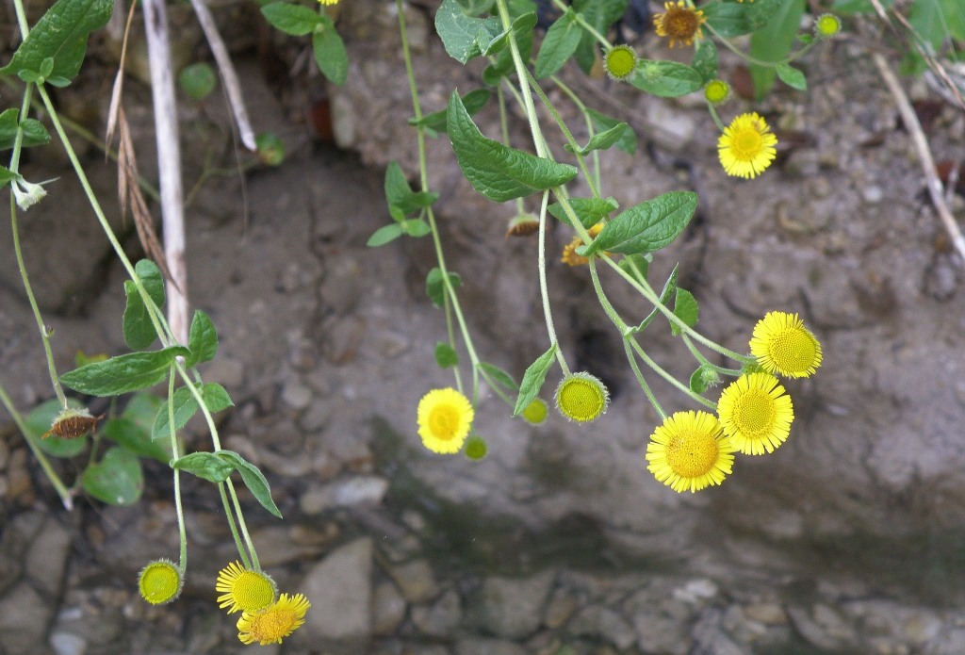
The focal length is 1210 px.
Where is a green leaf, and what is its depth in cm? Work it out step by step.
Pixel: (498, 161)
Endpoints: (447, 125), (547, 188)
Size in the image = sqrt((547 - 447)**2 + (188 - 125)**2) = 118 px
Real size ~ 2.9 cm
Depth = focal length * real size / size in the image = 1210 * 2.9 / 118 = 29.7 cm
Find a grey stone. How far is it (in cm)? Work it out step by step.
Pixel: (340, 596)
Endpoints: (334, 641), (351, 542)
Size in the image = sqrt((351 - 334)**2 + (641 - 542)**2) = 100 px
Real size ~ 3.9 cm
Depth = focal length * real size / size in the image = 1210 * 3.9 / 100 = 47.2 cm
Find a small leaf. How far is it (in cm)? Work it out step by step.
Pixel: (123, 372)
Endpoints: (65, 384), (190, 353)
Size in the image = sqrt((190 - 65)**2 + (384 - 353)**2) = 129 px
Real size ~ 3.4 cm
Depth = focal length * real size / size in the image = 1210 * 3.4 / 129 = 31.9 cm
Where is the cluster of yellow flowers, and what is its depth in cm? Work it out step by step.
Pixel: (737, 410)
Endpoints: (668, 485), (810, 333)
Size in the image = sqrt((810 - 668)**2 + (485 - 333)**2) = 208 px
Real size ~ 5.2 cm
Depth = focal length * real size / size in the image = 1210 * 5.2 / 208 = 30.2 cm
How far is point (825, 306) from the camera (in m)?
0.467
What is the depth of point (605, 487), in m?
0.495
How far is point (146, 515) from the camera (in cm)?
47.5
